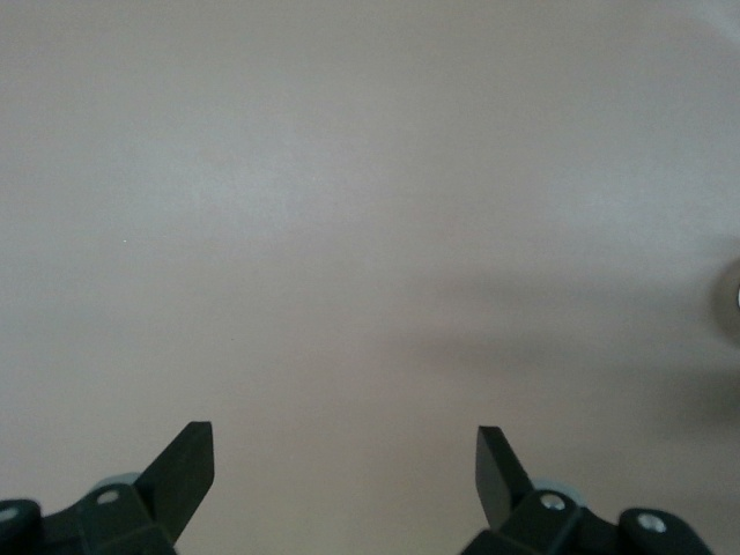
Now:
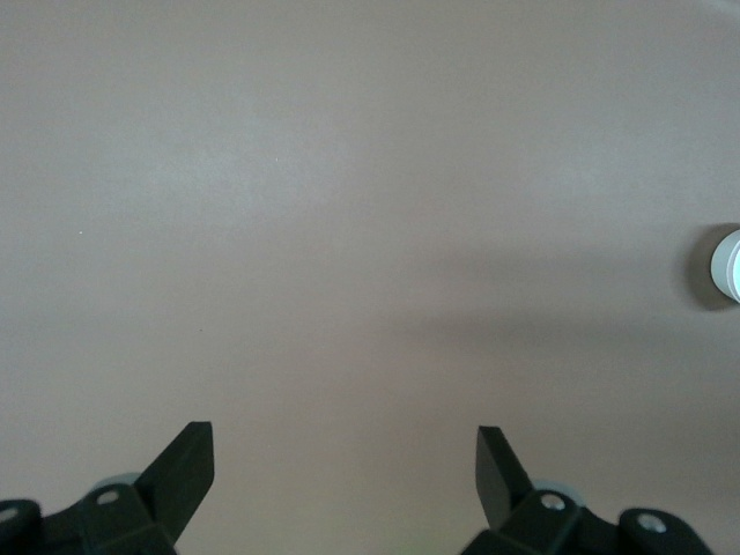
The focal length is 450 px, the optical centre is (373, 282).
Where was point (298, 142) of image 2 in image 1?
[335, 162]
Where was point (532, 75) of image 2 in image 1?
[563, 105]
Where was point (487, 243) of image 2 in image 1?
[514, 266]
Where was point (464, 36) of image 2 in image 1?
[498, 66]
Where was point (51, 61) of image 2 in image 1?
[108, 80]
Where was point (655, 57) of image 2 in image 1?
[684, 91]
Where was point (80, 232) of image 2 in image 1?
[122, 241]
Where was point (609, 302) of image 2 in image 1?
[635, 328]
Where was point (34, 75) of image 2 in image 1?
[91, 93]
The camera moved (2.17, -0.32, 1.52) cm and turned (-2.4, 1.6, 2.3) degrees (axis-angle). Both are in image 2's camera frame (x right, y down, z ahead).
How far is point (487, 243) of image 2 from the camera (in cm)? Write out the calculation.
Same point in image 1: (514, 266)
Lens distortion: small
Corrected for the turn = (514, 266) rotated by (2.4, -1.6, -2.3) degrees = (500, 242)
Disparity in x = 500 - 487 = 13 px
Pixels from centre = 500 - 373 = 127 px
Depth = (focal length × move right - pixels from centre × move ahead) / disparity = (450 × 2.17 - 127 × 1.52) / 13 = (976.5 - 193.04) / 13 = 783.46 / 13 = 60.3 cm
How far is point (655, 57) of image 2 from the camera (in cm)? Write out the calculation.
Same point in image 1: (684, 91)
Lens distortion: small
Corrected for the turn = (684, 91) rotated by (2.4, -1.6, -2.3) degrees = (663, 60)
Disparity in x = 663 - 655 = 8 px, too small to triangulate
Depth by eye ≈ 56.9 cm
